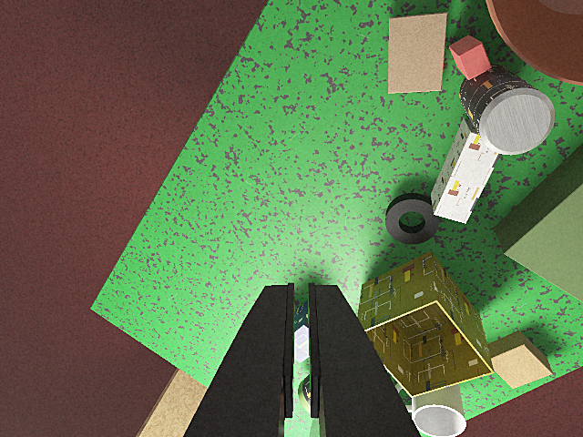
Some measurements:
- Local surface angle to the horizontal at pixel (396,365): 90 deg
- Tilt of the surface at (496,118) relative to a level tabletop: 0 deg
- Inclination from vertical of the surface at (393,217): 89 deg
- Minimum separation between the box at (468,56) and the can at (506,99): 9 mm
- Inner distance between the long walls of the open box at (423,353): 108 mm
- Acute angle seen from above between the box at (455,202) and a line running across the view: 79 deg
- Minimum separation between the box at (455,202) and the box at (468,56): 55 mm
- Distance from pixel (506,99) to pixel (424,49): 137 mm
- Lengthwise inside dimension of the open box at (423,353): 123 mm
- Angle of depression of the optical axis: 58 deg
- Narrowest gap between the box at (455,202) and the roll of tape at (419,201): 5 mm
